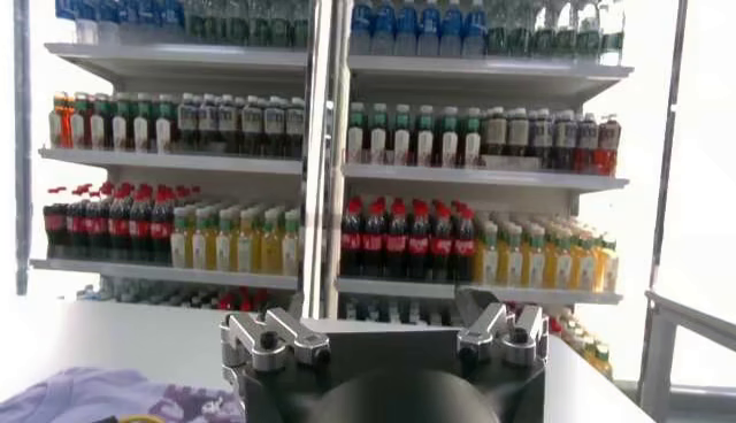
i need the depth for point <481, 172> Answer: The depth is 1.144 meters.
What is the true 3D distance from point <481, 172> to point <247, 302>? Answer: Around 0.845 meters.
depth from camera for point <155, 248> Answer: 1.222 meters, roughly.
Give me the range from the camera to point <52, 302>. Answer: 0.658 meters from the camera.
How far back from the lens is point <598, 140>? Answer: 1.165 meters, roughly.
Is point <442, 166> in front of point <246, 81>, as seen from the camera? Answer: Yes
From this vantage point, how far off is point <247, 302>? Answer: I'd estimate 1.238 meters.
